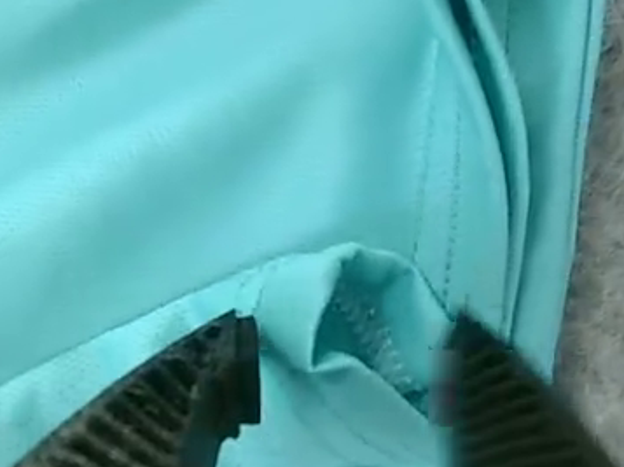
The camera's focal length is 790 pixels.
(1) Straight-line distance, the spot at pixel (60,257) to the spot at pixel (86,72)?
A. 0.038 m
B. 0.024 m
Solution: A
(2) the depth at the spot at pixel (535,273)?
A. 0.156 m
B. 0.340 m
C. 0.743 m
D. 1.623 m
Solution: A
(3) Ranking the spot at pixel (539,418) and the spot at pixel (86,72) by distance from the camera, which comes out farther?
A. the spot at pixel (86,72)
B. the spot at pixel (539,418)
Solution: A
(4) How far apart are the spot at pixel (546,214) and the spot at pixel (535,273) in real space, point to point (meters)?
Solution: 0.012 m
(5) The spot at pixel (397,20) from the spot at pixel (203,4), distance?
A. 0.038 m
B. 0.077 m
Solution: A
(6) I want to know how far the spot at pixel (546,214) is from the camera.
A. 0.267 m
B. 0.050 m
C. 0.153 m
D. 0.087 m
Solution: C
